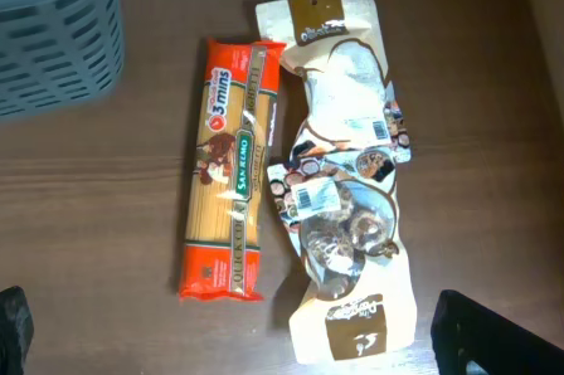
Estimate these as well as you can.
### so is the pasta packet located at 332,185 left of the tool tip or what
no

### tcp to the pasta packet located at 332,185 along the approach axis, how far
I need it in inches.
About 13.5 inches, forward only.

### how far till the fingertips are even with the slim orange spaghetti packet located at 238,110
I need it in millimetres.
371 millimetres more.

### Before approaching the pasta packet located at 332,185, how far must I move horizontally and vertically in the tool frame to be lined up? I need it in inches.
Move the gripper 4.4 inches right and 5.9 inches down.

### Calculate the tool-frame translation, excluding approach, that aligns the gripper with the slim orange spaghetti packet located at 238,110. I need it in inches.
You'd move 0.1 inches right and 2.7 inches down.

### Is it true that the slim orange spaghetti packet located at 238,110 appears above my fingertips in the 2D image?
Yes.

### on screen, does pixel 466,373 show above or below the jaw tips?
Pixel 466,373 appears below the jaw tips in the picture.

